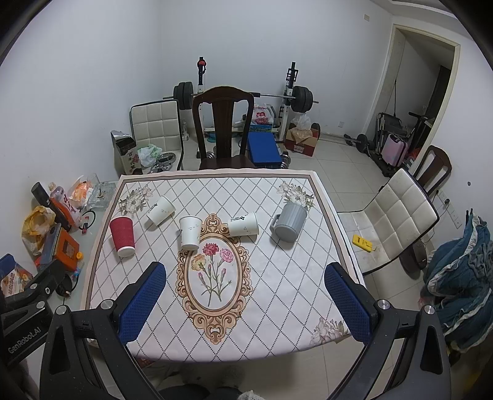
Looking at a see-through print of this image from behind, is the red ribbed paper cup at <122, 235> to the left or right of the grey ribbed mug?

Right.

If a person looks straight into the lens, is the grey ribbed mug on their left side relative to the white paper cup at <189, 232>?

Yes.

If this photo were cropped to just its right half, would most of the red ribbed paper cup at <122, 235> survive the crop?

No.

